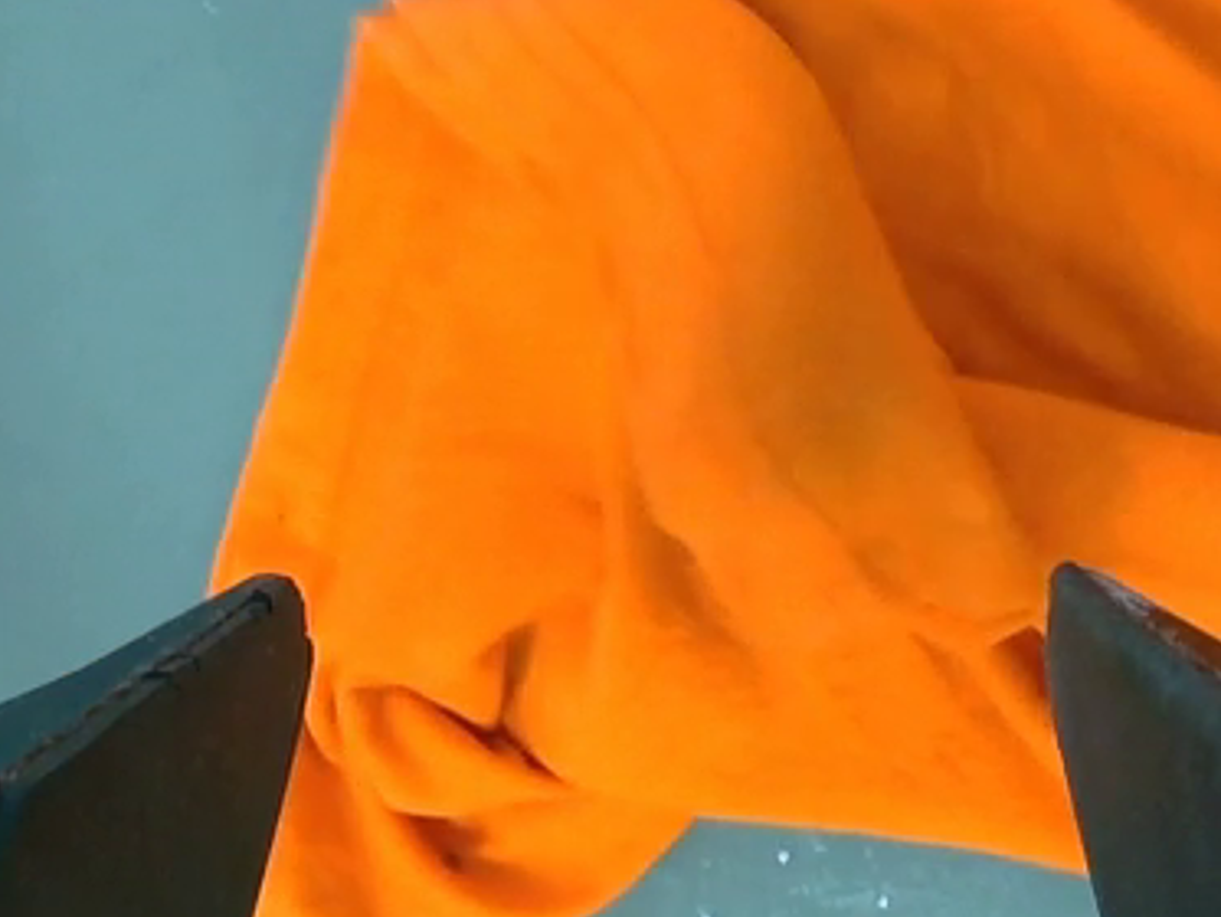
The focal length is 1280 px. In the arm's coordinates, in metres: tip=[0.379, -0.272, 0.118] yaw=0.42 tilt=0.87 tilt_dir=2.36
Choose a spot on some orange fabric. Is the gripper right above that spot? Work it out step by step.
Orange fabric: at (1078, 106)
Spot straight below the gripper: (799, 543)
Error right in the picture ~ 0.036 m
Error up in the picture ~ 0.067 m
Picture right, in the arm's axes = (cos(yaw), sin(yaw)) = (cos(0.42), sin(0.42)) = (0.913, 0.408)
Picture up, in the arm's axes = (-sin(yaw), cos(yaw)) = (-0.408, 0.913)
Move = error right * picture right + error up * picture up = 0.036 * (0.913, 0.408) + 0.067 * (-0.408, 0.913) = (0.006, 0.076) m
Target = tip + move = (0.379, -0.272) + (0.006, 0.076) = (0.385, -0.196) m
Distance to move = sqrt(0.006**2 + 0.076**2) = 0.076 m
Lined up (within 0.02 m)? 0.076 >= 0.02, so no
